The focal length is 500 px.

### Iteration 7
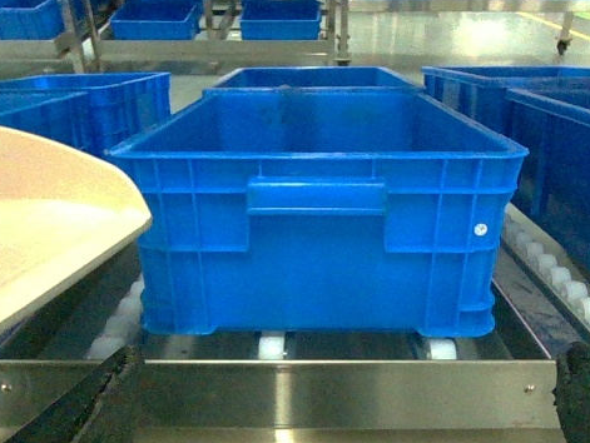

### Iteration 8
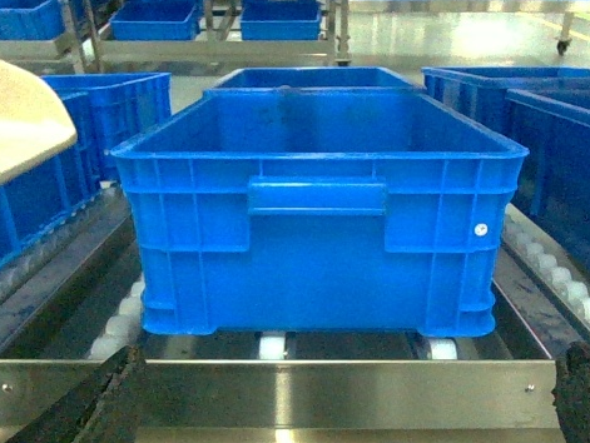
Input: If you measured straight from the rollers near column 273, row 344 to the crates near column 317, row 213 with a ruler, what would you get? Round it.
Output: The distance is about 13 centimeters.
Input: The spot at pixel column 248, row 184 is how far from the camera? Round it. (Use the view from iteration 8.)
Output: Looks like 37 centimeters.
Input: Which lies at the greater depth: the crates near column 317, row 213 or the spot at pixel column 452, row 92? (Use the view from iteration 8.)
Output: The spot at pixel column 452, row 92, by depth.
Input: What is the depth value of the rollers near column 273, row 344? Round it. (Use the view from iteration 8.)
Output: Maybe 43 centimeters.
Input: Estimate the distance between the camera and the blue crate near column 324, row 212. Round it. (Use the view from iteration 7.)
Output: I'd estimate 37 centimeters.
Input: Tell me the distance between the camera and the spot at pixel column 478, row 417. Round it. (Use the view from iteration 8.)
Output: Depth: 39 centimeters.
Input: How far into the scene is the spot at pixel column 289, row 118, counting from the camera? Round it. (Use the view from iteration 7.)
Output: The spot at pixel column 289, row 118 sits about 78 centimeters away.
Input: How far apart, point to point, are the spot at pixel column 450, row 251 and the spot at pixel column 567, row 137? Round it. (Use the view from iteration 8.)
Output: Approximately 32 centimeters.
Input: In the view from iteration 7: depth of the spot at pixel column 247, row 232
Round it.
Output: 40 centimeters from the camera.
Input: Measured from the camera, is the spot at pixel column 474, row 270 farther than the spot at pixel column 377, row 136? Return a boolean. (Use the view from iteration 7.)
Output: False
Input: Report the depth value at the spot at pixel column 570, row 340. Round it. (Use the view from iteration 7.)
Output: 40 centimeters from the camera.
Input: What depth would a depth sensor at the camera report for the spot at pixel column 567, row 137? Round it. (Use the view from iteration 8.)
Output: That's 61 centimeters.
